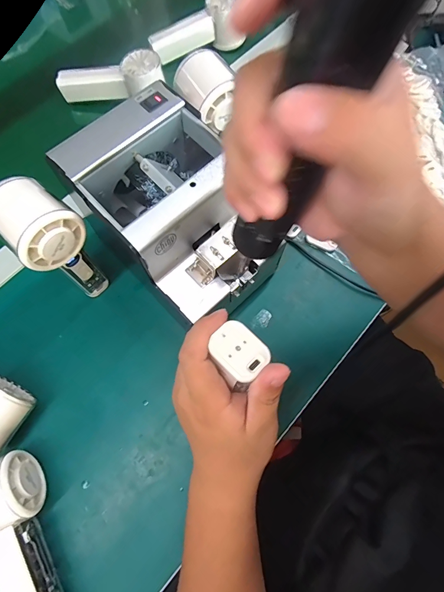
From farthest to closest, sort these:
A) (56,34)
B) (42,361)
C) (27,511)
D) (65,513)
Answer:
(56,34), (42,361), (65,513), (27,511)

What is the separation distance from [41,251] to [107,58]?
767 mm

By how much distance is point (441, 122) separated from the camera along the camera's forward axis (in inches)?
17.40

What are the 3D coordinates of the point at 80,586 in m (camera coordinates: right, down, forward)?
(-0.126, 0.258, 0.297)

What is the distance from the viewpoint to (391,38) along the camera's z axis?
103 millimetres

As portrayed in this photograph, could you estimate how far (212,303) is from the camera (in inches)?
12.15

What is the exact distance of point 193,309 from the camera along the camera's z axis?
0.30 metres

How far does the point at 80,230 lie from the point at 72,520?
268 mm

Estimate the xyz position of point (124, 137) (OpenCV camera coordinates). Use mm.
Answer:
(-85, -137, 289)

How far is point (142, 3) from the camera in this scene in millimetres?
744

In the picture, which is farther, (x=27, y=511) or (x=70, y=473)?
(x=70, y=473)

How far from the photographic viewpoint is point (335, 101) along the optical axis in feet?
0.35

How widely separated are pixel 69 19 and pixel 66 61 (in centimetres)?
8.1

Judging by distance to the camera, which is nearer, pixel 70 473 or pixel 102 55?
pixel 70 473

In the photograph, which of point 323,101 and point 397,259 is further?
point 397,259

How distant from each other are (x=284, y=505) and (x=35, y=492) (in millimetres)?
259

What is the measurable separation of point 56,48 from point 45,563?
3.061 ft

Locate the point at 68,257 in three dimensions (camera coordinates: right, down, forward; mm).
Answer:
(-134, -34, 293)

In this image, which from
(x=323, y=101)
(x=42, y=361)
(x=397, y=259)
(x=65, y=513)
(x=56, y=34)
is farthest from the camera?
(x=56, y=34)

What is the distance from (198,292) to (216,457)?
14.0 cm

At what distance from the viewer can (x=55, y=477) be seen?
32.7 cm

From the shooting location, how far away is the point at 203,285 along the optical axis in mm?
310

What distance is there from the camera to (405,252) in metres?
0.20
